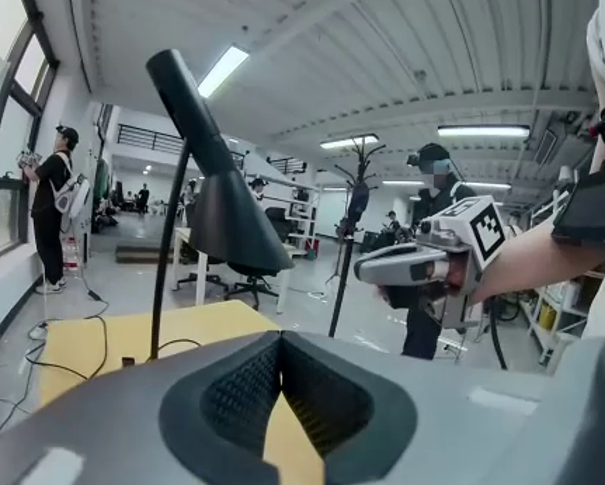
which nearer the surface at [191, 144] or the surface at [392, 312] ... The surface at [191, 144].
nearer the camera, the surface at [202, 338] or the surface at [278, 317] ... The surface at [202, 338].
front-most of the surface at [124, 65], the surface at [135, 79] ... The surface at [124, 65].
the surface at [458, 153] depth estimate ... 3.74 metres.
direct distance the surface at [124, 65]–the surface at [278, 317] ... 3.99 metres.
